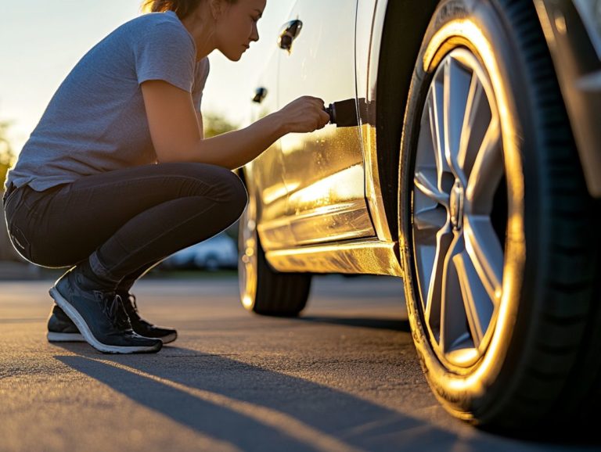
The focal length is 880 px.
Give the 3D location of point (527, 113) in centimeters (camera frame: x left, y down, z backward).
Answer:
(-37, -18, -143)

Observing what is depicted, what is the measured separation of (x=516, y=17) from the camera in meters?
1.50

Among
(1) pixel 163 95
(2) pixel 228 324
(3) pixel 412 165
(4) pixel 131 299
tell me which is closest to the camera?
(3) pixel 412 165

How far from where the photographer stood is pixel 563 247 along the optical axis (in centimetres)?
135

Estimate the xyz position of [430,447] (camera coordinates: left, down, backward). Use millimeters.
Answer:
(-216, 368, -1467)

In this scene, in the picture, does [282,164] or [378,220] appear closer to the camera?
[378,220]

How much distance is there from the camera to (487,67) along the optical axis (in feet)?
5.23

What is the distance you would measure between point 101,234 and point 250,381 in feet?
3.36

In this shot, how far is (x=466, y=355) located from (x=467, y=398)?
109 millimetres

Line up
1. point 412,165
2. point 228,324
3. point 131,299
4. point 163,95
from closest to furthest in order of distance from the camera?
point 412,165 → point 163,95 → point 131,299 → point 228,324

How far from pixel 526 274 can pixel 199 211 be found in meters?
1.61

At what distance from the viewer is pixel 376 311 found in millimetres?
5770

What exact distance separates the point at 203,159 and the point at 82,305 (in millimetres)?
656

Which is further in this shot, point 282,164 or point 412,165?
point 282,164

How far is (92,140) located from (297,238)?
0.86 m

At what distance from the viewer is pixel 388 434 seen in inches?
61.3

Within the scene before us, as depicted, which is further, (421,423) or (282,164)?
(282,164)

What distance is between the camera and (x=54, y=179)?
288 centimetres

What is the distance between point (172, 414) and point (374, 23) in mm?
1086

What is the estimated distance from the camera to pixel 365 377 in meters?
2.26

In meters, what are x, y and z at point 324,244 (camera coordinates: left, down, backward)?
(-0.08, 0.06, -2.98)

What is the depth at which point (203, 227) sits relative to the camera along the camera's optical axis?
2.91 m

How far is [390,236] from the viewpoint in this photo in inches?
91.2
